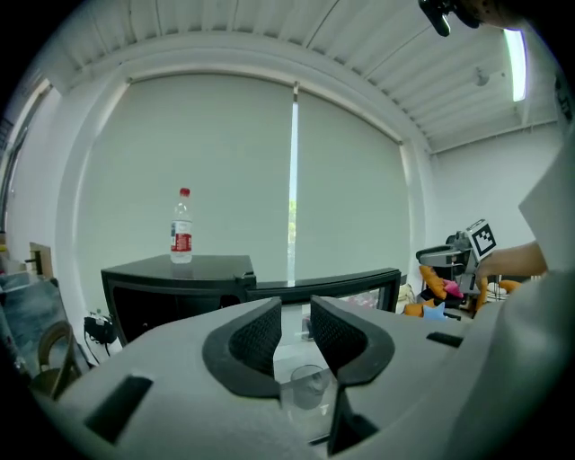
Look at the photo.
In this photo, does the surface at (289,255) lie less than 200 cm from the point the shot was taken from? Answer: Yes
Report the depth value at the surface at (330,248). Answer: 104.5 cm
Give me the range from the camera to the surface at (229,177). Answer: 79.7 cm
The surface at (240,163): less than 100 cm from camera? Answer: Yes
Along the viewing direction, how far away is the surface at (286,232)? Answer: 92.7 cm
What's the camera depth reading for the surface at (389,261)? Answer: 134.2 cm
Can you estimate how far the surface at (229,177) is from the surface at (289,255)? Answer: 65.9 cm
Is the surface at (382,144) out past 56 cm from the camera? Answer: Yes
